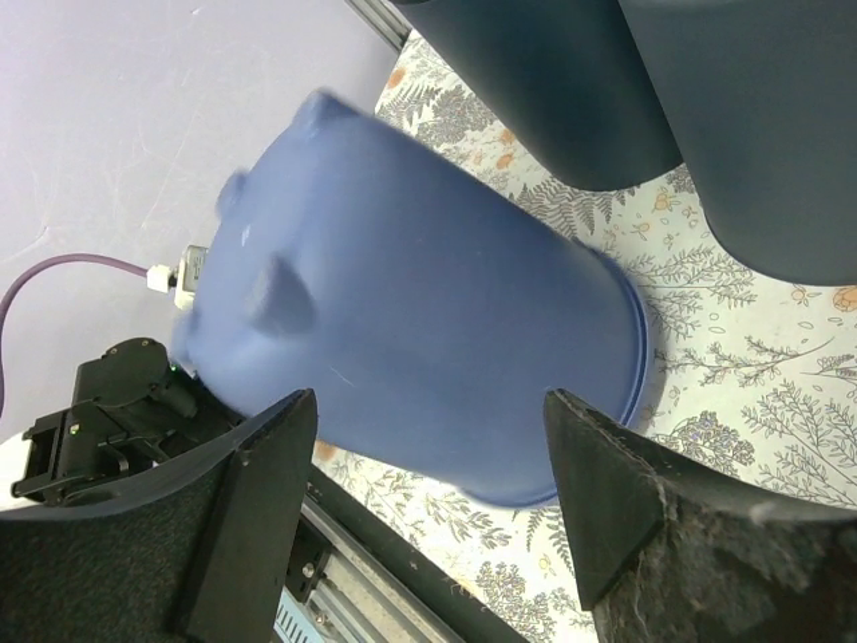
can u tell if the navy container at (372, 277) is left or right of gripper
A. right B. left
B. left
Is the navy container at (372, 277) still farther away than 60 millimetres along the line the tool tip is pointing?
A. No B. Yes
B. Yes
